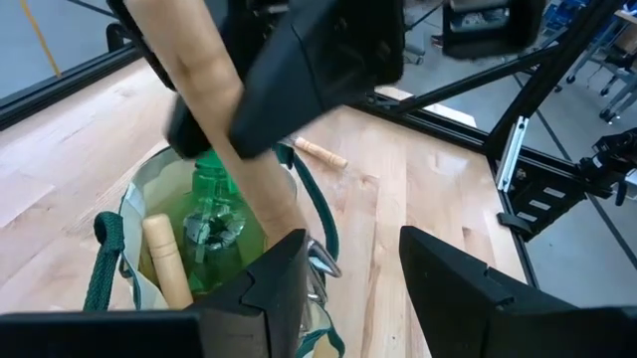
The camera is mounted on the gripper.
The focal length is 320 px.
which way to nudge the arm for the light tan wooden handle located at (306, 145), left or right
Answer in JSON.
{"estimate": "left"}

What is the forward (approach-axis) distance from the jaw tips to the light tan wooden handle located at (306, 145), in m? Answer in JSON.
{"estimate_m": 0.422}

